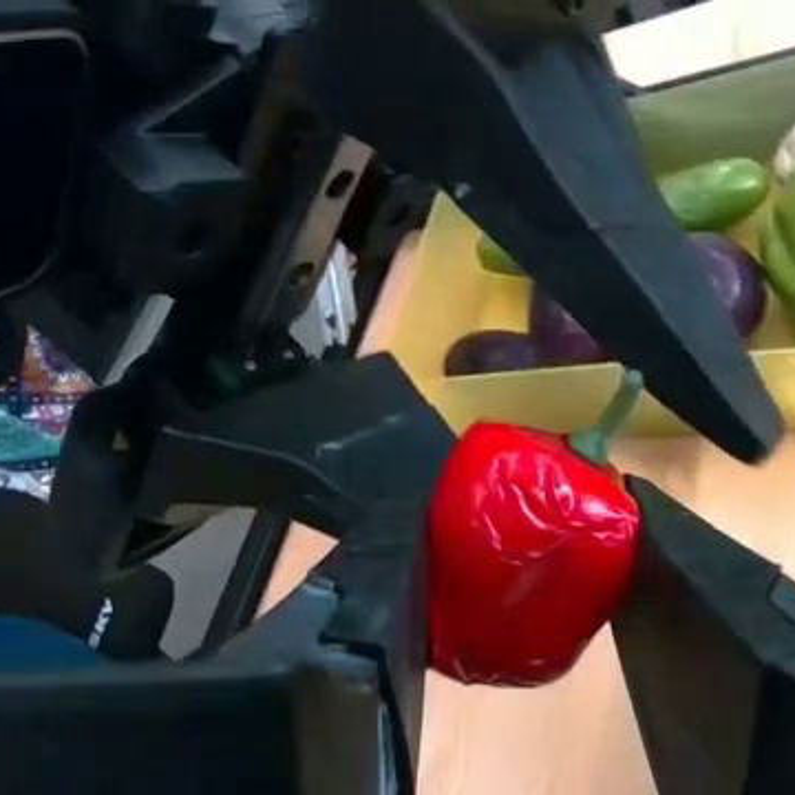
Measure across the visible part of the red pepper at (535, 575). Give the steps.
Actual size ≈ 3.2 cm
Opposite edges: (535, 429), (535, 685)
Size in the image = 685 - 429 = 256 px
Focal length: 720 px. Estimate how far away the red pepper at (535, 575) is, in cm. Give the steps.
Distance from the camera = focal length * actual size / size in the image = 720 * 3.2 / 256 = 9.0 cm
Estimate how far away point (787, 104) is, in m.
0.376
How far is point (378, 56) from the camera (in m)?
0.091
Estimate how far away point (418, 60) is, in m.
0.089
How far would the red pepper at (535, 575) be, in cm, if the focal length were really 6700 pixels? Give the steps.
Distance from the camera = focal length * actual size / size in the image = 6700 * 3.2 / 256 = 83.8 cm
